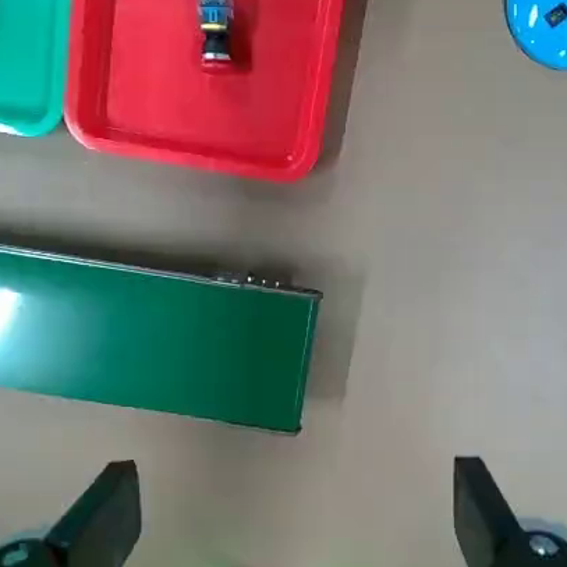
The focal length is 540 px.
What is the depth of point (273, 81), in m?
0.567
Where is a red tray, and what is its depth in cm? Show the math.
Location: (141, 99)
Edge pixels: (71, 41), (333, 59)
Size in the image = √((333 − 71)² + (59 − 41)²) = 263 px
Physical size ≈ 26.0 cm
Distance from the camera = focal length × physical size ÷ size in the image = 540 × 26.0 ÷ 263 = 53.4 cm
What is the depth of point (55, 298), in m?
0.549
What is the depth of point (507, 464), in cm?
67.0
